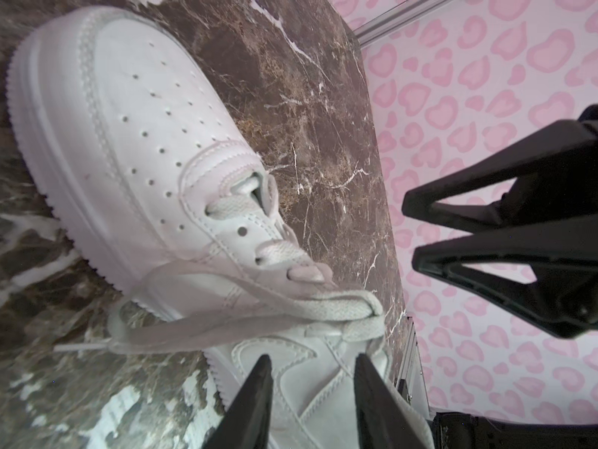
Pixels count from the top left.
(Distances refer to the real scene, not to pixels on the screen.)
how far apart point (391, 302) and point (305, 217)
36.8 cm
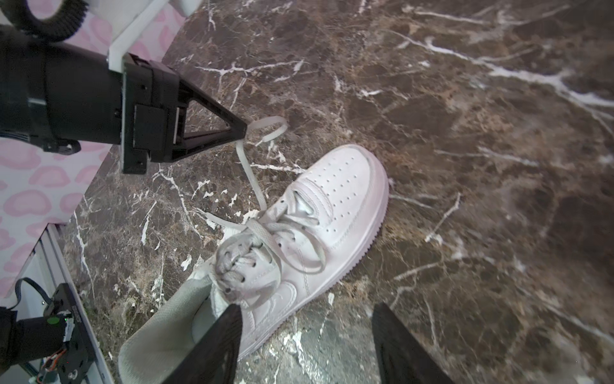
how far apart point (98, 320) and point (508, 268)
60.4 cm
